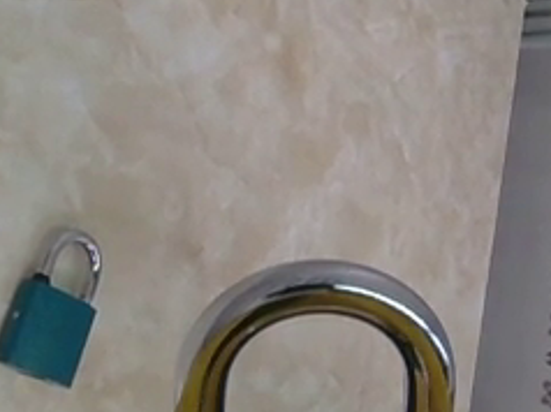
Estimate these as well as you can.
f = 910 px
### To close the gap between the small teal padlock at <47, 325> and the silver shackle at <295, 290> by moving only the small teal padlock at <47, 325>, which way should the arm slide it in the image, right or left?
1) right
2) left
1) right

### An arrow drawn on the photo from the small teal padlock at <47, 325> to the silver shackle at <295, 290> points which way horizontally, left or right?
1) left
2) right
2) right

### Pulled directly away from the camera, would the silver shackle at <295, 290> lead the way ahead of the small teal padlock at <47, 325>?
1) no
2) yes
1) no

